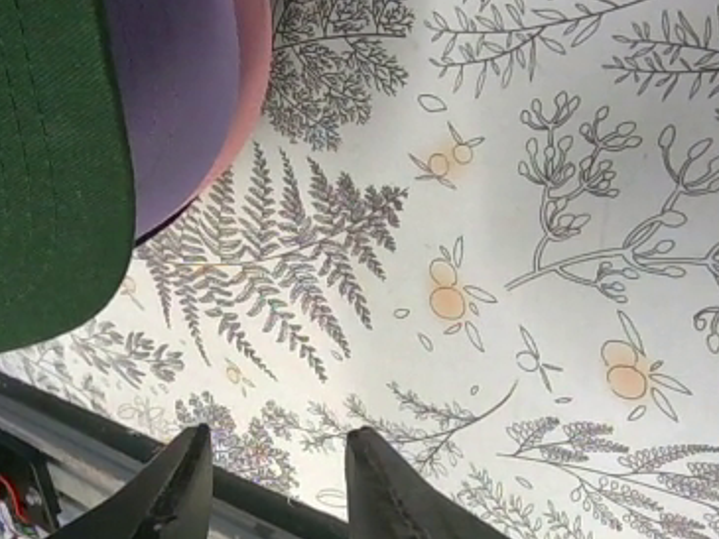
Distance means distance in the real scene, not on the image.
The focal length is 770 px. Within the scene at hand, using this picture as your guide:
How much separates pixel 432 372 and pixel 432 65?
3.89 inches

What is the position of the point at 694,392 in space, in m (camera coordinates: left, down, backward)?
(-0.086, 0.032, -0.205)

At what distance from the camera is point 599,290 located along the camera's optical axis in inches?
8.36

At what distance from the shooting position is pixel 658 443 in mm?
216

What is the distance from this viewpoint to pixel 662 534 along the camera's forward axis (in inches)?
8.83

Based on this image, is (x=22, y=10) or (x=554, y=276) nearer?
(x=22, y=10)

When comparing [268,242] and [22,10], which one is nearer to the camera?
[22,10]

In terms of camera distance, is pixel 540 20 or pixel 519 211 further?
pixel 519 211

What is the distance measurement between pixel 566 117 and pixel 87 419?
363 millimetres

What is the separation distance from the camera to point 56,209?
0.498 ft

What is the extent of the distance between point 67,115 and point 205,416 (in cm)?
24.2

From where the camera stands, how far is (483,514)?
0.266m

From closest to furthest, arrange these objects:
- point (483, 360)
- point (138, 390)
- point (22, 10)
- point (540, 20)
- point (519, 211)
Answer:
point (22, 10) < point (540, 20) < point (519, 211) < point (483, 360) < point (138, 390)

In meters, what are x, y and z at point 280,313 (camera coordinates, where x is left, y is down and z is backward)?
(0.031, 0.017, -0.299)

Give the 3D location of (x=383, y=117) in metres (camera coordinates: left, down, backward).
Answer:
(-0.007, -0.046, -0.239)

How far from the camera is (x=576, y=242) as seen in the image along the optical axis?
21.3 centimetres

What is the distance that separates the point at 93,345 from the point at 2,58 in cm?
29.6

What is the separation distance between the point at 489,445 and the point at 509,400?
2.1 cm

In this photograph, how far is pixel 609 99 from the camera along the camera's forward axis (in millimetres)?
195

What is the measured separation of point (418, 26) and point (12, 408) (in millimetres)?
438

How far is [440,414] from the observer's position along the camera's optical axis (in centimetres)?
26.4

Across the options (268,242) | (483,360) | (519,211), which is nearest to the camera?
(519,211)

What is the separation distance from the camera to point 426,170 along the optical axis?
0.771 feet
